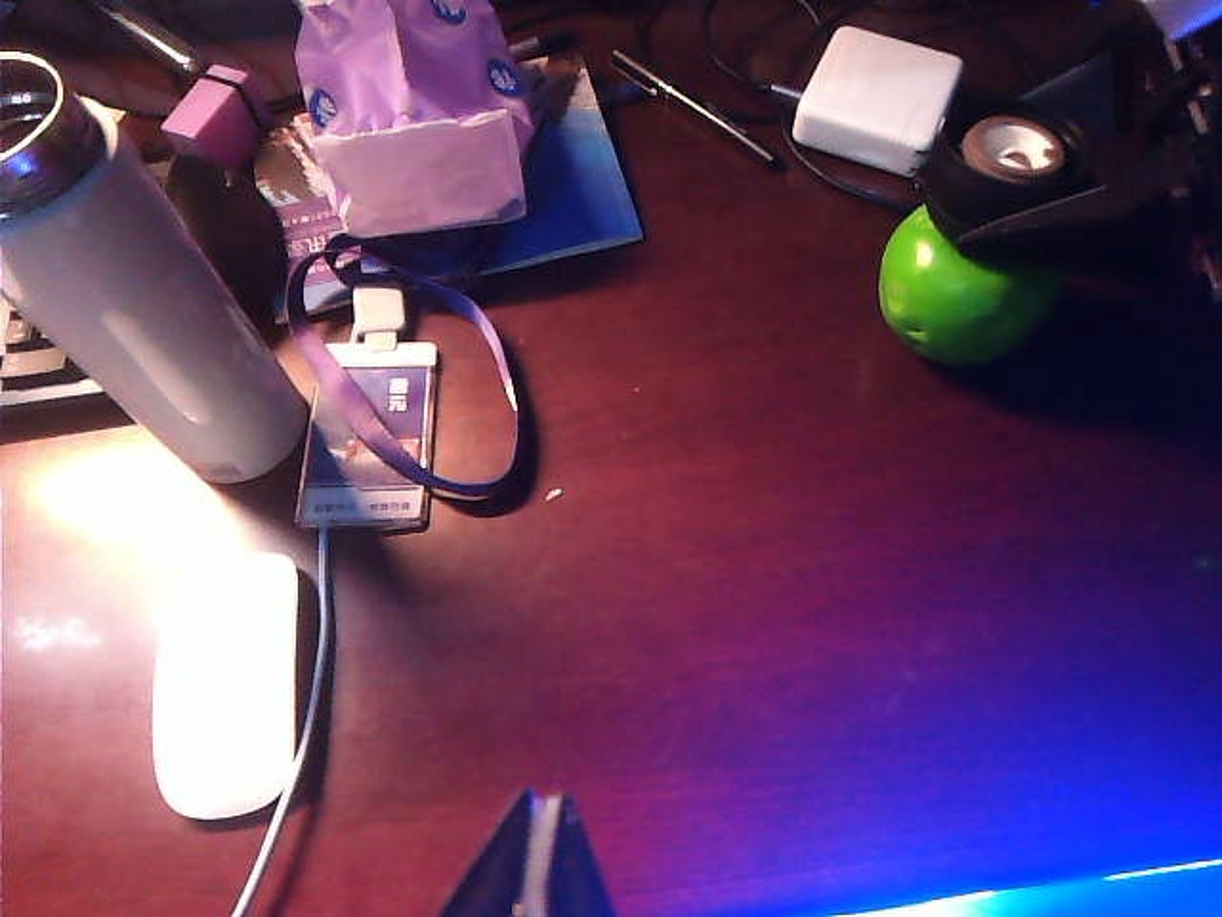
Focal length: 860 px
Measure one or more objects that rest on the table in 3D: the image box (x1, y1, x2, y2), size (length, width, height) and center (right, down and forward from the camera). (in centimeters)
1. white computer mouse: [153, 554, 298, 820]; [11.0, 5.7, 1.6]; [-16.3, 9.6, 37.9] cm

